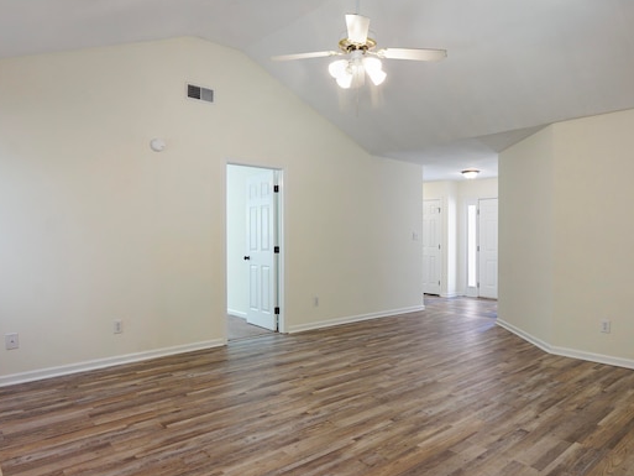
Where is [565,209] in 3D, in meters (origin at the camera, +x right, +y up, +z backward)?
(2.61, 0.30, -4.42)

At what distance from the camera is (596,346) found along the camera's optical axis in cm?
421

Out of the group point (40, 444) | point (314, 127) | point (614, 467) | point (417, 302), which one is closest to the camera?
point (614, 467)

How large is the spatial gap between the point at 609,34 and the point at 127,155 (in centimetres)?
435

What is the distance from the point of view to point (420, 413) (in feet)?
9.94

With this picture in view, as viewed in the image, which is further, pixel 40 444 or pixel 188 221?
pixel 188 221

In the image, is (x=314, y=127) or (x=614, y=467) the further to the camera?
(x=314, y=127)

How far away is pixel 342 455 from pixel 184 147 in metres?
3.57

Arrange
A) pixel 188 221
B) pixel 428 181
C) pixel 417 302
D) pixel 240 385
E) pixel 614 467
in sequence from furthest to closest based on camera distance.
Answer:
1. pixel 428 181
2. pixel 417 302
3. pixel 188 221
4. pixel 240 385
5. pixel 614 467

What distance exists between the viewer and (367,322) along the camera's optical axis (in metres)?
6.29

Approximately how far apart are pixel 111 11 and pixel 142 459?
320 cm

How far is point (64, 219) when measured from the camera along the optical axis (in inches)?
161

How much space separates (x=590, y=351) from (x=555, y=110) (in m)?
2.46

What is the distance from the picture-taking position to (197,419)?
3.02 metres

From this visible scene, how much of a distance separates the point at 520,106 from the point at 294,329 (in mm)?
3701

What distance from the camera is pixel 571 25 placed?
3.27 m

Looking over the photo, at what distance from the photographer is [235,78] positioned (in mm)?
5149

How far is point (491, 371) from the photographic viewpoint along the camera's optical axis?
3.92 m

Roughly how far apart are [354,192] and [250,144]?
1.78m

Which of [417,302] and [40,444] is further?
[417,302]

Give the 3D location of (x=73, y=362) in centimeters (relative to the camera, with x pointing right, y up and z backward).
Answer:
(-224, -115, -410)

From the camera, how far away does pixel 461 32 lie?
147 inches

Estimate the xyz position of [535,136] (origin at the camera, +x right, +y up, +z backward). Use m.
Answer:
(2.51, 1.16, -4.84)
